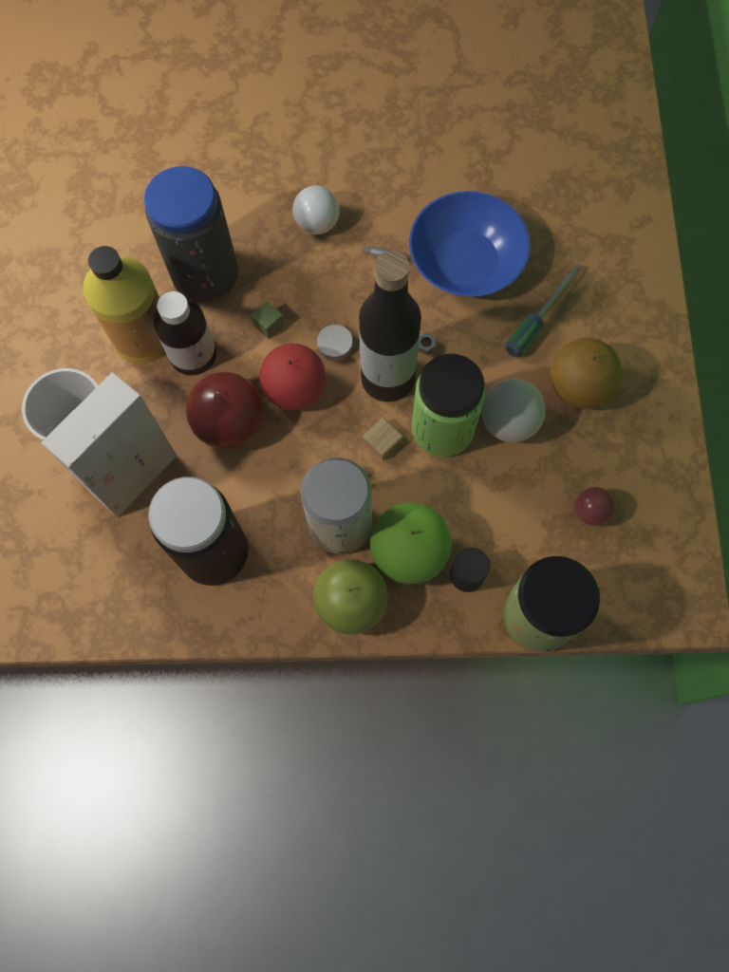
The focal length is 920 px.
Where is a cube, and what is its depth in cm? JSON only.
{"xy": [268, 320], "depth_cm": 101.2}
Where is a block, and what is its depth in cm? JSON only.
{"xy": [383, 439], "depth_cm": 97.8}
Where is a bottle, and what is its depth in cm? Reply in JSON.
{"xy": [389, 331], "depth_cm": 86.3}
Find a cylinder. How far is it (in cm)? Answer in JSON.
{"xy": [469, 570], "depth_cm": 90.0}
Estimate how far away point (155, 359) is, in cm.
102.4
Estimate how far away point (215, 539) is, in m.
0.824
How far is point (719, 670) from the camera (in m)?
1.336
